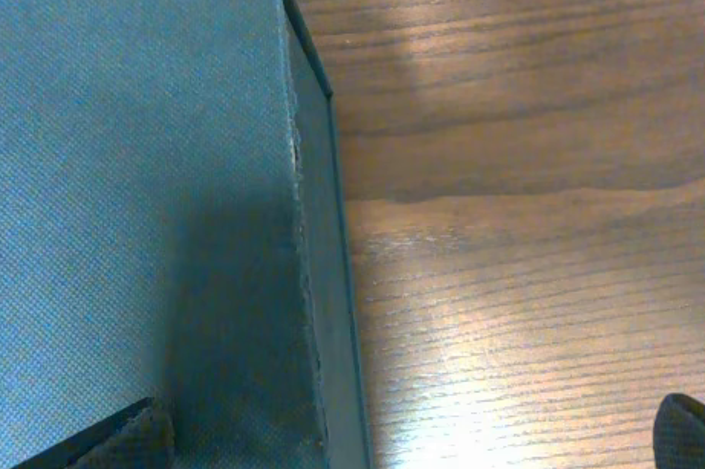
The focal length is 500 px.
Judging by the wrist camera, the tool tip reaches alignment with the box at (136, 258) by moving up.
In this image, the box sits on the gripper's left.
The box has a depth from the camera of 12 centimetres.
